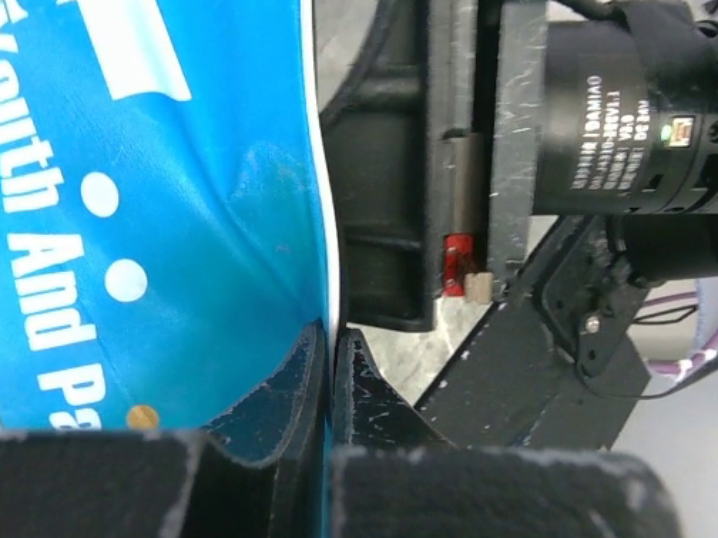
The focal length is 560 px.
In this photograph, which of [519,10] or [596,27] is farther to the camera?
[596,27]

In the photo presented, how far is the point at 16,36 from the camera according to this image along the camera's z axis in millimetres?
154

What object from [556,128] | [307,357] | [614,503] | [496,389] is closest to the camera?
[614,503]

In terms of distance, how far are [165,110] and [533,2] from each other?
9.8cm

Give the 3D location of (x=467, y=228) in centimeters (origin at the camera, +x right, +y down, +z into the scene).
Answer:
(2.9, -1.1, 14.7)

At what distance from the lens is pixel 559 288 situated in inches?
12.56

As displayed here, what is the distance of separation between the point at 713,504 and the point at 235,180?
41.9 cm

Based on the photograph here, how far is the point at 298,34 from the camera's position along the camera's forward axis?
0.145 metres

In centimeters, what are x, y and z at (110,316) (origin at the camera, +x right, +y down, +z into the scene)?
(-7.0, 1.3, 15.6)

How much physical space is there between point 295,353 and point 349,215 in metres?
0.047

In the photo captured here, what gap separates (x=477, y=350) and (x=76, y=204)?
20.6 cm

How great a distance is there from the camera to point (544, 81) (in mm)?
140

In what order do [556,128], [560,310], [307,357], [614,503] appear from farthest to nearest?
[560,310]
[556,128]
[307,357]
[614,503]

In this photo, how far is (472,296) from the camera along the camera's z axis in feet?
0.488

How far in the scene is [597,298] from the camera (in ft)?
1.103

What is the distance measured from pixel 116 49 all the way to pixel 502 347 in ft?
0.760

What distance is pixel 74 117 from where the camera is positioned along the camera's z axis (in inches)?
6.11

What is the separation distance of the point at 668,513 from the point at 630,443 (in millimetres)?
365

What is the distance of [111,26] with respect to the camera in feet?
0.502

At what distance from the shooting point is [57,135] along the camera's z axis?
0.156 meters

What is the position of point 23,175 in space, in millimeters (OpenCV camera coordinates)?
(-94, -26, 156)

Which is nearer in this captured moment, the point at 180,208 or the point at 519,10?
the point at 519,10

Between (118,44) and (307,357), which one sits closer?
(307,357)
